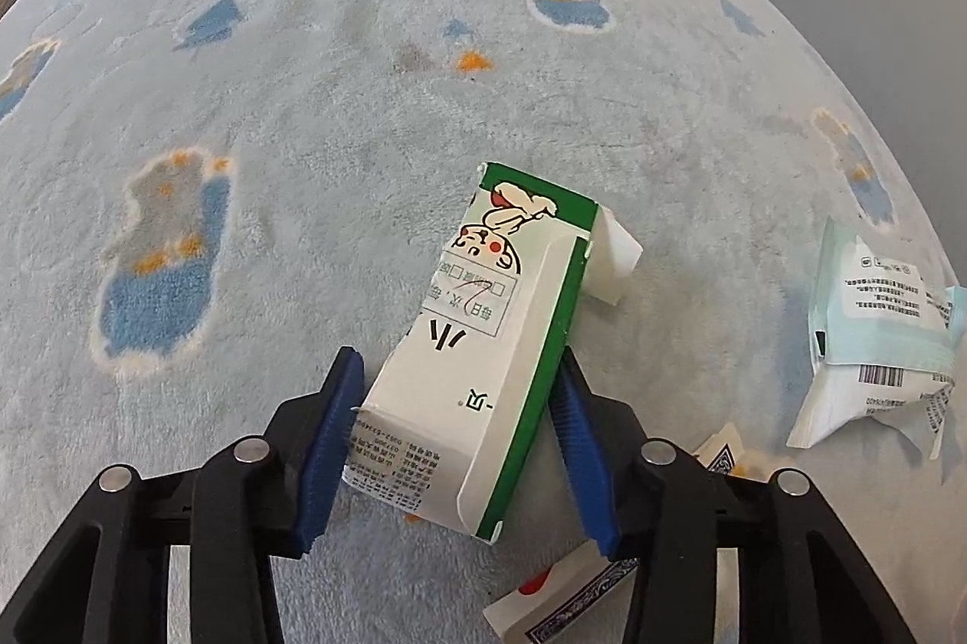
The camera is separated from the pale blue fleece blanket at (299,115) by 17.2 centimetres.
The green-and-white cardboard carton at (490,329) is roughly 3.5 centimetres across.
The camera is separated from the green-and-white cardboard carton at (490,329) by 10.9 centimetres.
The real-world distance between the pale blue fleece blanket at (299,115) and the green-and-white cardboard carton at (490,329) is approximately 11.8 centimetres.
